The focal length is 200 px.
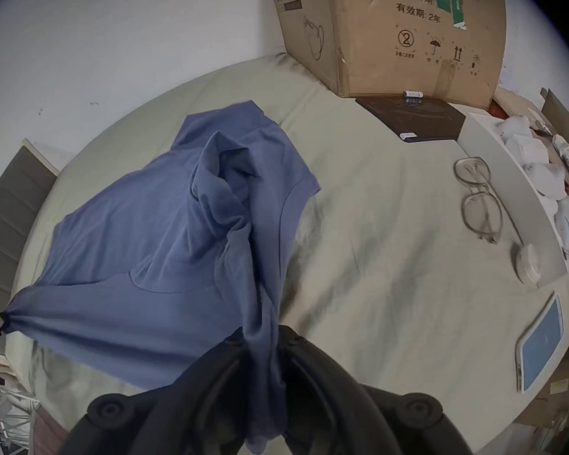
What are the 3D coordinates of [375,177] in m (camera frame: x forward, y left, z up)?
(0.237, -0.114, 0.064)

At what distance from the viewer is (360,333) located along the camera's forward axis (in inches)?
6.07

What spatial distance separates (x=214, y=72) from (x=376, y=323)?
962 millimetres

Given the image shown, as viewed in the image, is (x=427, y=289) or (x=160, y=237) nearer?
(x=427, y=289)

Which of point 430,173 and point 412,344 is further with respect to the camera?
point 430,173

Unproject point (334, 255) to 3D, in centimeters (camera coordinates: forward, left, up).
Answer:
(19.5, -4.9, -2.6)

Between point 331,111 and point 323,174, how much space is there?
170 mm

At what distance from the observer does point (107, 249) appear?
24.9cm

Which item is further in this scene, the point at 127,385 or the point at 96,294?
the point at 96,294

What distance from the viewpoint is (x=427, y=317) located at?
0.488ft

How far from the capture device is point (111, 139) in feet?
1.83

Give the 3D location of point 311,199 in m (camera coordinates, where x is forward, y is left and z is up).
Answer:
(0.232, -0.031, 0.032)

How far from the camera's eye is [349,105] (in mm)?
339

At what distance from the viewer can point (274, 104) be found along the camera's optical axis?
1.221 feet

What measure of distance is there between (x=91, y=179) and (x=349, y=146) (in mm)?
674

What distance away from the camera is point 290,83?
0.43 meters

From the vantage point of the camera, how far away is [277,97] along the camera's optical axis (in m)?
0.39

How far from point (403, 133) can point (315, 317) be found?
0.30m

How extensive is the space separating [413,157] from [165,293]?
0.37m

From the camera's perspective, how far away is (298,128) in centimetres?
31.1

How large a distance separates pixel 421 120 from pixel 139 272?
0.52 m
